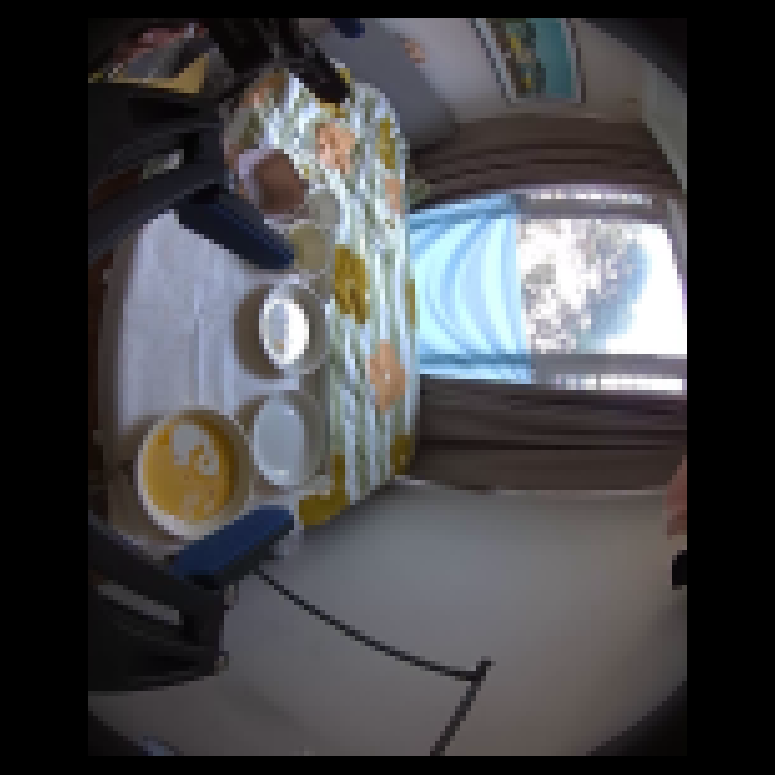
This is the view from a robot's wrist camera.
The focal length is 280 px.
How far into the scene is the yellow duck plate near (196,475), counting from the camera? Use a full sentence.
In this image, the depth of the yellow duck plate near (196,475) is roughly 32 centimetres.
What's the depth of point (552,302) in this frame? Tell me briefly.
In camera coordinates, point (552,302) has a depth of 128 centimetres.
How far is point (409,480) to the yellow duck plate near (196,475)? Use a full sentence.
The actual distance between point (409,480) and the yellow duck plate near (196,475) is close to 126 centimetres.
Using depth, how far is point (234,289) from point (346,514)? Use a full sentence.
A string stretched from point (234,289) to point (346,514) would measure 98 centimetres.
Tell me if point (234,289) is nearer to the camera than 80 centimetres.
Yes.
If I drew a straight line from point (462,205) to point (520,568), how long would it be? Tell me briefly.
The estimated distance from point (520,568) to point (462,205) is 179 centimetres.
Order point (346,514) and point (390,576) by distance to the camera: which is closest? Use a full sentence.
Of point (346,514) and point (390,576), the shallower in depth is point (390,576).
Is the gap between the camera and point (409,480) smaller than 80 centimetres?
No.
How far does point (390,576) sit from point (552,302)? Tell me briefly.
The straight-line distance between point (552,302) and point (390,576) is 151 centimetres.
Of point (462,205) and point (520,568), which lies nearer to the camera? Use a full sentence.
Of point (462,205) and point (520,568), the camera is closer to point (520,568).
